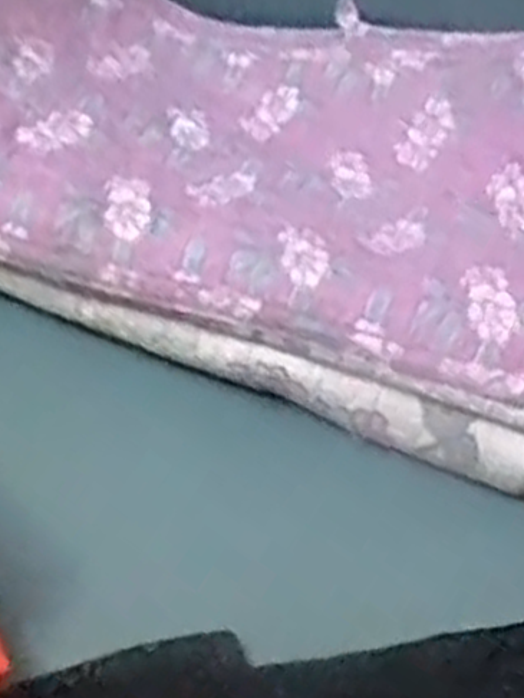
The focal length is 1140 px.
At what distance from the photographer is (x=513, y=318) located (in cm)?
55.5

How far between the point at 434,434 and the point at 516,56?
0.699 feet

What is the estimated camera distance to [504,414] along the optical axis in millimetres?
560

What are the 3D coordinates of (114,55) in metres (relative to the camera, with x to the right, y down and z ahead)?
(-0.087, -0.173, 0.712)

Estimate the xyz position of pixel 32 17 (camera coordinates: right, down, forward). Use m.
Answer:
(-0.133, -0.191, 0.702)

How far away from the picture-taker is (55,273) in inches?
24.47

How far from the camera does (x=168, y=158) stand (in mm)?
651

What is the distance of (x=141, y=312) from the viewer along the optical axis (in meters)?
0.620

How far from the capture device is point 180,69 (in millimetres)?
723

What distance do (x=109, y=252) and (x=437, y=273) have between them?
0.169 meters

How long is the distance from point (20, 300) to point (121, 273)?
91 millimetres

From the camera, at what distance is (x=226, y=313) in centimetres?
59.2

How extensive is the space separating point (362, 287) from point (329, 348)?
0.113 ft

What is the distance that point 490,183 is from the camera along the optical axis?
627 millimetres

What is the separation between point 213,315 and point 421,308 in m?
0.108

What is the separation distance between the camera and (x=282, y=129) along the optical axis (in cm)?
68.9

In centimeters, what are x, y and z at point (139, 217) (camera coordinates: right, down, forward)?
(-6.2, -6.7, 60.7)

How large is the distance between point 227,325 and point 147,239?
2.34 inches
